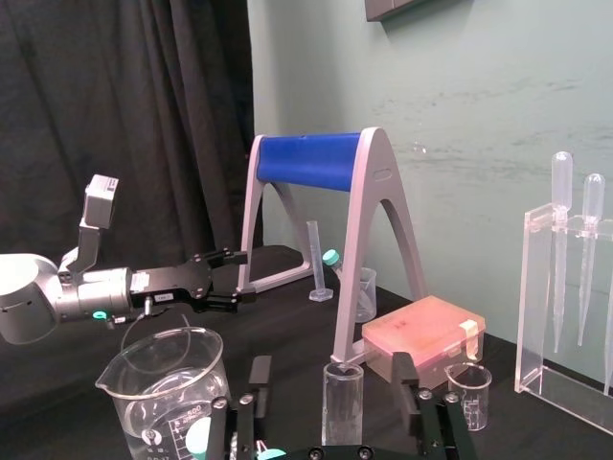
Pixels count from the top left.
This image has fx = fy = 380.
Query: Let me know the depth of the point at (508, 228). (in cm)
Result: 70.6 centimeters.
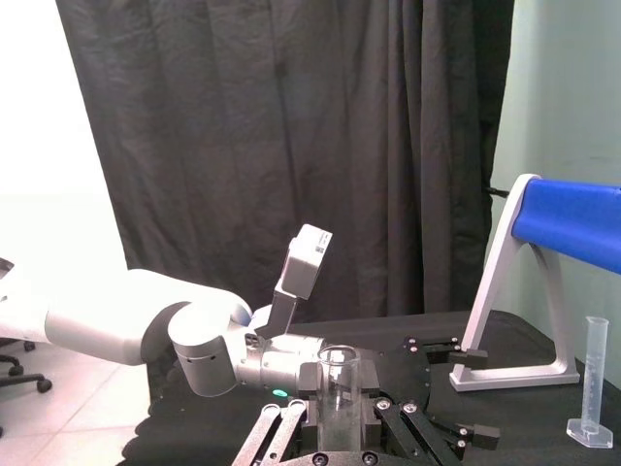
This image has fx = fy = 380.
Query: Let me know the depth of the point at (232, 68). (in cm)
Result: 112.7 centimeters.
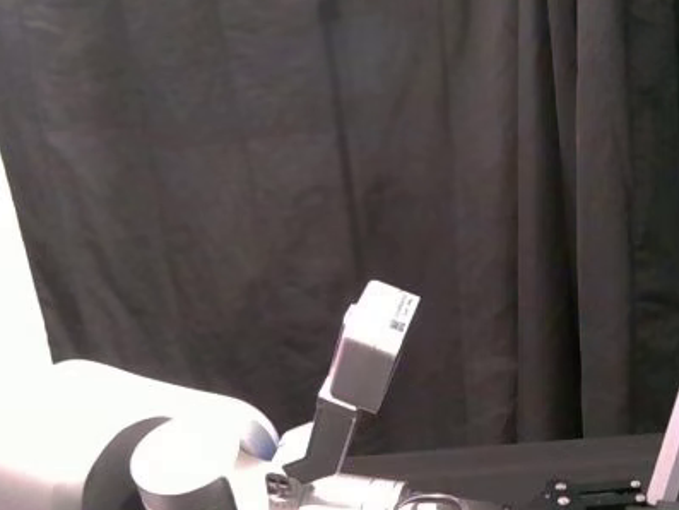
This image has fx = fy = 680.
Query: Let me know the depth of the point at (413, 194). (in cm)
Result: 116.0 centimeters.
